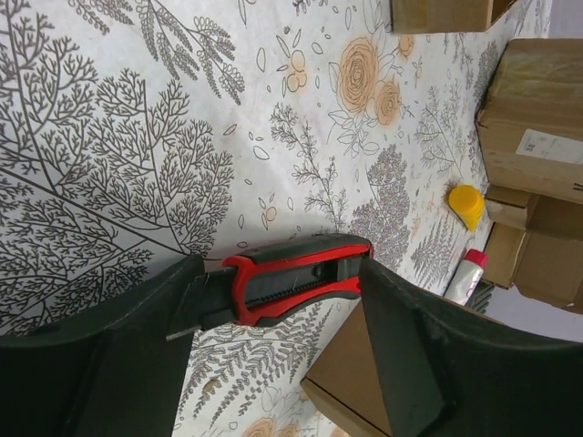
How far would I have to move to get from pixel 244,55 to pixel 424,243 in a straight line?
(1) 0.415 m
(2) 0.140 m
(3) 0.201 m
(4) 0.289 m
4
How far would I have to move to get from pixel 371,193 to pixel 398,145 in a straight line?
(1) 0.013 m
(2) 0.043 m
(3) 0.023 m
2
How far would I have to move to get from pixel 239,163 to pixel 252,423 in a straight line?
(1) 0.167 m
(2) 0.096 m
1
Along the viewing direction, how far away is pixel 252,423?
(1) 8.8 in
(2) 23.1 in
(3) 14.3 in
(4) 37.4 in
1
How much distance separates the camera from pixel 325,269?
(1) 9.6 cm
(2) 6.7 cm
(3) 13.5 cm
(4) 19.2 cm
4
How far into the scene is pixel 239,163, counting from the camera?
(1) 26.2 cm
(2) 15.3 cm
2
